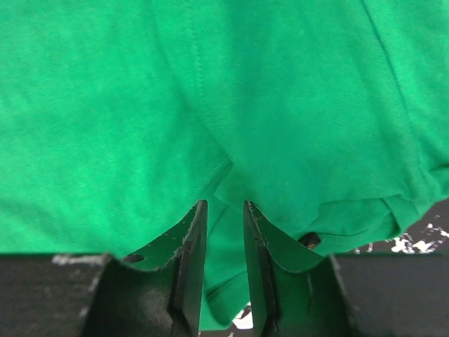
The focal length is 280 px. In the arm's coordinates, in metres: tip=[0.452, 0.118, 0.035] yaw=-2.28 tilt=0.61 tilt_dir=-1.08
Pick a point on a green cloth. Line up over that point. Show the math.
Green cloth: at (144, 108)
Going straight down, the gripper lands at: (215, 192)
Offset right in the image: about -0.037 m
Offset up in the image: about 0.051 m
Image right, in the arm's axes = (cos(yaw), sin(yaw)) = (cos(-2.28), sin(-2.28)) = (-0.651, -0.759)
Image up, in the arm's axes = (-sin(yaw), cos(yaw)) = (0.759, -0.651)
Move = offset right * image right + offset up * image up = -0.037 * (-0.651, -0.759) + 0.051 * (0.759, -0.651) = (0.063, -0.005) m
Goal = tip + move = (0.452, 0.118) + (0.063, -0.005) = (0.515, 0.113) m
Length of the move = sqrt(0.063^2 + (-0.005)^2) = 0.063 m
Lined up before moving (within 0.02 m)? 0.063 >= 0.02, so no
